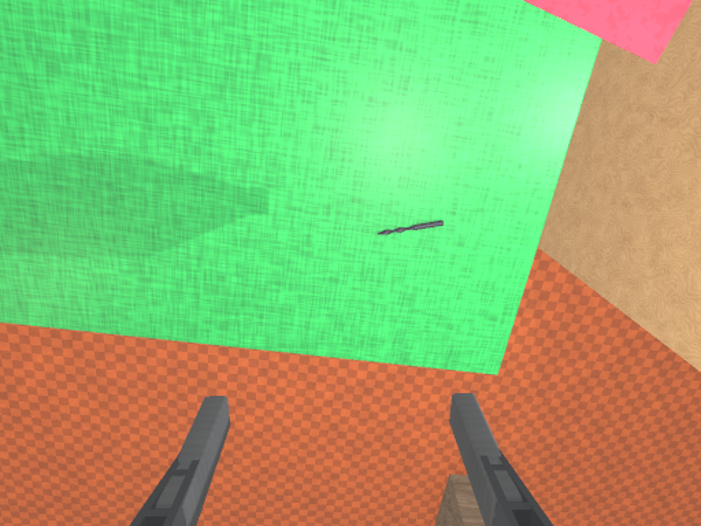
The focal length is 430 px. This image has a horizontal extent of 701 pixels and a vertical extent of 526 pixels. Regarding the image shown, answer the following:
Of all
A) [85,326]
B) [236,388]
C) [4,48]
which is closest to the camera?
[4,48]

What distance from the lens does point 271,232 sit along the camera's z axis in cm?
42.4

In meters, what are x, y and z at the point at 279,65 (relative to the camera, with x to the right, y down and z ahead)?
(-0.060, -0.170, 0.370)

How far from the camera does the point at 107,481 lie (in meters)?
1.357

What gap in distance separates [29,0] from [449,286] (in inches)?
17.52

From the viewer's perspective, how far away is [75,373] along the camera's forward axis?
121.1 centimetres

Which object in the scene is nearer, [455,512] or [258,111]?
[258,111]

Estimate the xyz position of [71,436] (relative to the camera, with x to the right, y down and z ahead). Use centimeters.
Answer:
(-83.2, 51.7, 129.0)

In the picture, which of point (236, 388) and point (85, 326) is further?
point (236, 388)

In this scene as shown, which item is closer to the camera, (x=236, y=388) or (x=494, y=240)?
(x=494, y=240)

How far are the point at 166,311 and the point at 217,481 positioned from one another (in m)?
1.139

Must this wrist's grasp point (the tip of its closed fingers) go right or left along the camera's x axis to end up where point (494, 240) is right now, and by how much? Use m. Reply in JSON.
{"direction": "right", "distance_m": 0.147}

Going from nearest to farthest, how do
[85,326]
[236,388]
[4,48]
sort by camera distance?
[4,48]
[85,326]
[236,388]

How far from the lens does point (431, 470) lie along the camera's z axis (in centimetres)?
137.0

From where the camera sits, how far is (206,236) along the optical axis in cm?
42.4

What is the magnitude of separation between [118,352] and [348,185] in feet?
3.469

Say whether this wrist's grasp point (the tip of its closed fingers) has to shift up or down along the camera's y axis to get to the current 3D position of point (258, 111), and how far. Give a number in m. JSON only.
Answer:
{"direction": "up", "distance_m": 0.177}

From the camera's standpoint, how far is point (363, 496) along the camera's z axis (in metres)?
1.404

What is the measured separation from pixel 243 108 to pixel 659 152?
68.8 cm

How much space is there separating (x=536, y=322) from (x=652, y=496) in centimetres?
82.4

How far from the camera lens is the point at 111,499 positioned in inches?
54.50

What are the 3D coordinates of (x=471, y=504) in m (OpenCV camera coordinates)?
(0.358, 0.713, 1.275)

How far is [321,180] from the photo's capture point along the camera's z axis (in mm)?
407

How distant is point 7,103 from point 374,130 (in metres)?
0.322

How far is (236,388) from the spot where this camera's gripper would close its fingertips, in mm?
1204

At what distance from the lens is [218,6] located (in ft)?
1.160

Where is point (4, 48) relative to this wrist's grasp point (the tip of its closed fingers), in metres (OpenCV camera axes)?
(-0.286, -0.222, 0.235)
